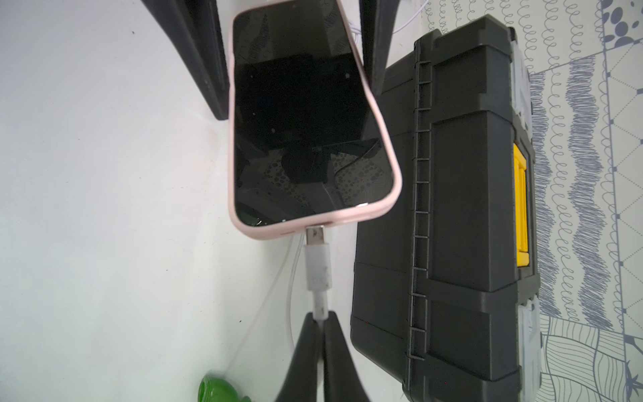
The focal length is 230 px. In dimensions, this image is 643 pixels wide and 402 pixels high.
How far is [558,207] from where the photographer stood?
1.329 feet

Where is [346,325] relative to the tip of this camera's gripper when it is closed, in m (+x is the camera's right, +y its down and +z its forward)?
(0.041, 0.125, 0.237)

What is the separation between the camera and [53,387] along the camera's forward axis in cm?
14.6

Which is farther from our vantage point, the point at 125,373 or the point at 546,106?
the point at 546,106

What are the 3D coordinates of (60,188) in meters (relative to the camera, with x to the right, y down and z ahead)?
(-0.174, -0.005, 0.152)

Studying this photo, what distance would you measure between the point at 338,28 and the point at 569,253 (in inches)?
21.45

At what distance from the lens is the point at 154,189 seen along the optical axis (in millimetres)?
186

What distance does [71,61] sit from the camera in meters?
0.157

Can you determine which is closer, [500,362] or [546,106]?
[500,362]

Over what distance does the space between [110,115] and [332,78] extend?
174 mm

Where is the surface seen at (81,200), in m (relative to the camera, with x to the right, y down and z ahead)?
(-0.166, 0.002, 0.157)

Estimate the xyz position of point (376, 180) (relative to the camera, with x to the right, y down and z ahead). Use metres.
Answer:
(0.023, -0.007, 0.091)

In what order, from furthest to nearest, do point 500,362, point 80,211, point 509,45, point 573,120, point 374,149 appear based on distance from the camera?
point 573,120
point 509,45
point 500,362
point 80,211
point 374,149

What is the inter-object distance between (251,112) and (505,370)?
0.289m

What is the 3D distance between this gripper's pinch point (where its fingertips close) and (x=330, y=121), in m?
0.084

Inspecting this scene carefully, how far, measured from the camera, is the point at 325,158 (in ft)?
0.318

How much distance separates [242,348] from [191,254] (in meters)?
0.105

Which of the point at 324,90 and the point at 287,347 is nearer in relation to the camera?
the point at 324,90

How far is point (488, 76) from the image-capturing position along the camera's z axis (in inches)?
9.47

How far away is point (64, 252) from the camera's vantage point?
0.151 meters

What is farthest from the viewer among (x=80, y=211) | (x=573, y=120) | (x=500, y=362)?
(x=573, y=120)

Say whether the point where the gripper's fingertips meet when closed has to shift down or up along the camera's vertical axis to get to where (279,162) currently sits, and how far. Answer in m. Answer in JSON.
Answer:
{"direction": "up", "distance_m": 0.065}

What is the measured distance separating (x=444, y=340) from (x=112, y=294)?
11.66 inches

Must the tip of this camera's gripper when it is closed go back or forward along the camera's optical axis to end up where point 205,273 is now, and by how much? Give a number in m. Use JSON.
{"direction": "forward", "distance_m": 0.113}

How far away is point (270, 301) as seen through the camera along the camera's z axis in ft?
0.821

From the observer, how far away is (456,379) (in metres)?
0.215

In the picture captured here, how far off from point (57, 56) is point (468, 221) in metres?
0.361
